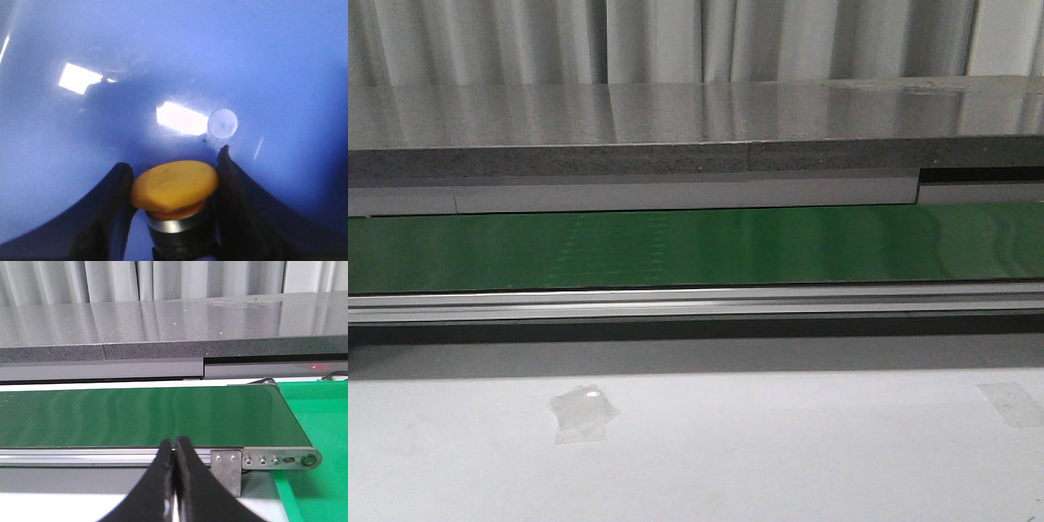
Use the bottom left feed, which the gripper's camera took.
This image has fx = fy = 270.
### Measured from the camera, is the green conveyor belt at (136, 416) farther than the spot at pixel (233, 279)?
No.

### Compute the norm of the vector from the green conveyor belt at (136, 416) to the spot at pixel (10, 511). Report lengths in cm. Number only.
18.5

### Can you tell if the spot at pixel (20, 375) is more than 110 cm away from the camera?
No.

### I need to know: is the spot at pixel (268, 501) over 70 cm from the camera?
No.

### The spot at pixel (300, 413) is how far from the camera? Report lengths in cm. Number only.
46.4

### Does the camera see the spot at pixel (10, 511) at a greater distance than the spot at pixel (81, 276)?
No.

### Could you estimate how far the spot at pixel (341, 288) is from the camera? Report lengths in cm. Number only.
109.1

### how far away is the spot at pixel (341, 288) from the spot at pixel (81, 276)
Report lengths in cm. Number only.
108.6

